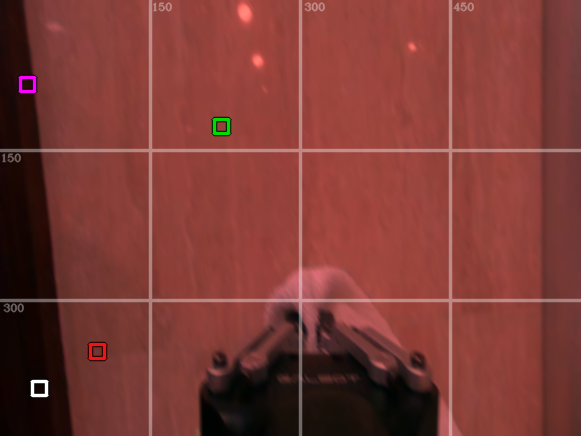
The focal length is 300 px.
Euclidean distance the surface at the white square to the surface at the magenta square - 20.8 cm
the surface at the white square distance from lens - 27.1 cm
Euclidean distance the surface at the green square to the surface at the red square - 20.8 cm
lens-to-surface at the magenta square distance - 26.7 cm
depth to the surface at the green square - 28.6 cm
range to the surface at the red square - 29.2 cm
